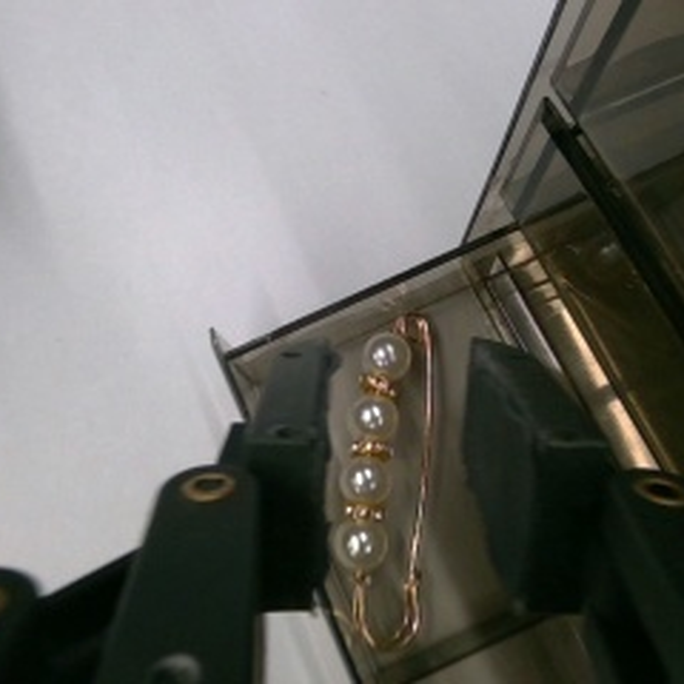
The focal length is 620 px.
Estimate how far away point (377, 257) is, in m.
0.166
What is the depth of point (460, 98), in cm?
17.9
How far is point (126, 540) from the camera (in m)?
0.148
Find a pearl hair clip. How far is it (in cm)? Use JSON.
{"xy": [360, 534], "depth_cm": 14.3}
